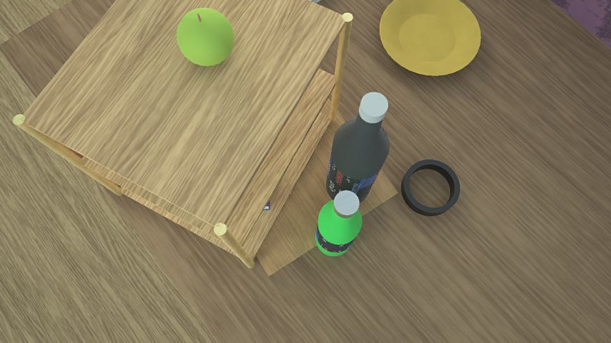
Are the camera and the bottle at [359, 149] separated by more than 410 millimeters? Yep.
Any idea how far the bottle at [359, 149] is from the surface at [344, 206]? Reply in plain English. roughly 80 millimeters
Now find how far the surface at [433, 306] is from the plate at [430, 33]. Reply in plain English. 512 millimeters
